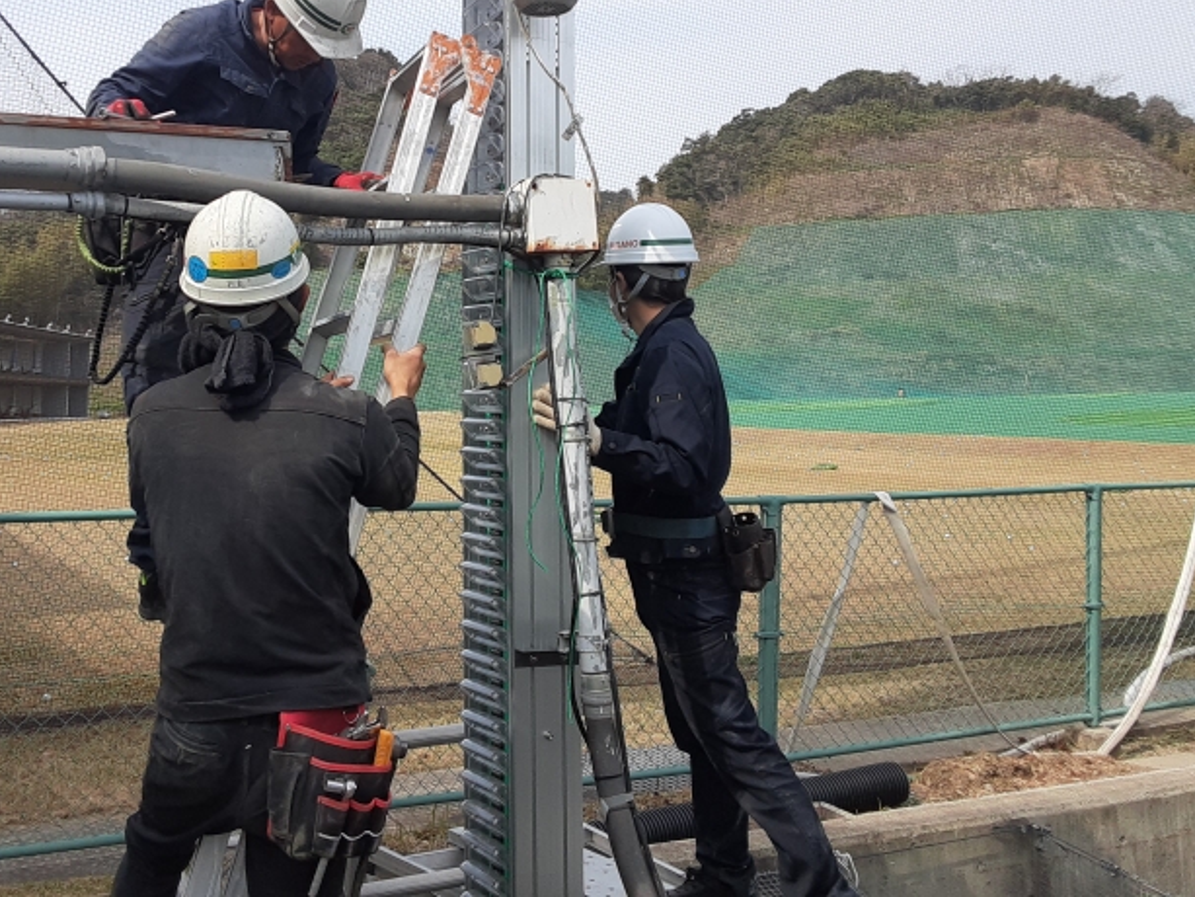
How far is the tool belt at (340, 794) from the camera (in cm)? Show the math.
Edge pixels: (305, 712), (305, 859)
Actual size ~ 26.2 cm
Size in pixels = 859 - 712 = 147 px
Focal length ~ 1240 px
Depth = focal length * actual size / size in pixels = 1240 * 26.2 / 147 = 221.0 cm
